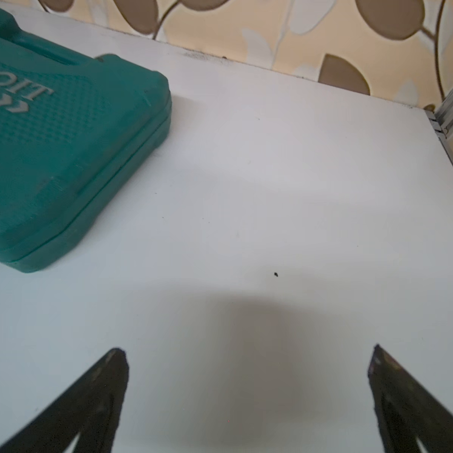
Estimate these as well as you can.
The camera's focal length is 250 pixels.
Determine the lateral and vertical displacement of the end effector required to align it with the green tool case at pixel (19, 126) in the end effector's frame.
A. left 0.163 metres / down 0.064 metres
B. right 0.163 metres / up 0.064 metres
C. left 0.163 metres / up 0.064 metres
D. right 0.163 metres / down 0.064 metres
C

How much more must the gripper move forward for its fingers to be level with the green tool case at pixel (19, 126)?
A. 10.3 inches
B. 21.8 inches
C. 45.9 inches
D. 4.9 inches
D

